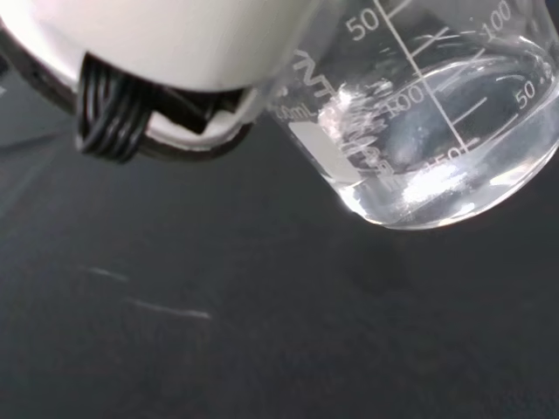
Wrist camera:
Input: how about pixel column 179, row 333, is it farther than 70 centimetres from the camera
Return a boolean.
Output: False
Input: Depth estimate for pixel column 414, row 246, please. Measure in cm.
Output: 28.4 centimetres.
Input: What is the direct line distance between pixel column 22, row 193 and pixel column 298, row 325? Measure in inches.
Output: 13.4 inches.
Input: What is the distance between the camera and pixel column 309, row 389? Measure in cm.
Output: 24.5 centimetres.
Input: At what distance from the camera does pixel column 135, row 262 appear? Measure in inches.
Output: 14.1 inches.
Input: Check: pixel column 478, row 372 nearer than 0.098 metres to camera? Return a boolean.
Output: False
